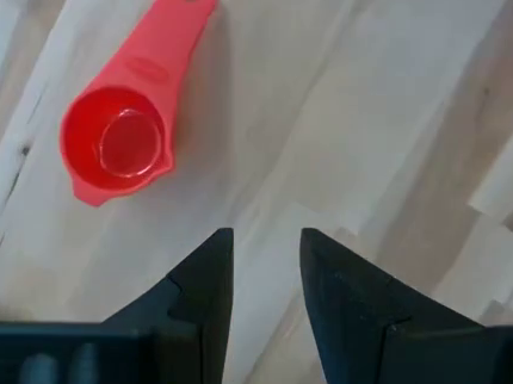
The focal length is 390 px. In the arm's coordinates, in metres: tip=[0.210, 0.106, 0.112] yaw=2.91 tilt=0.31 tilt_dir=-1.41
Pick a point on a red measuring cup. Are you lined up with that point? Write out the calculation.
Red measuring cup: at (116, 136)
Spot straight below the gripper: (279, 198)
Gap right in the image ≈ -0.096 m
Gap up in the image ≈ 0.038 m
Image right, in the arm's axes = (cos(yaw), sin(yaw)) = (cos(2.91), sin(2.91)) = (-0.973, 0.230)
Image up, in the arm's axes = (-sin(yaw), cos(yaw)) = (-0.230, -0.973)
Move = gap right × image right + gap up × image up = -0.096 × (-0.973, 0.230) + 0.038 × (-0.230, -0.973) = (0.085, -0.059) m
New position = tip + move = (0.210, 0.106) + (0.085, -0.059) = (0.295, 0.047) m
Length of the move = √(0.085² + (-0.059)²) = 0.103 m
Lined up (within 0.02 m)? 0.103 ≥ 0.02, so no
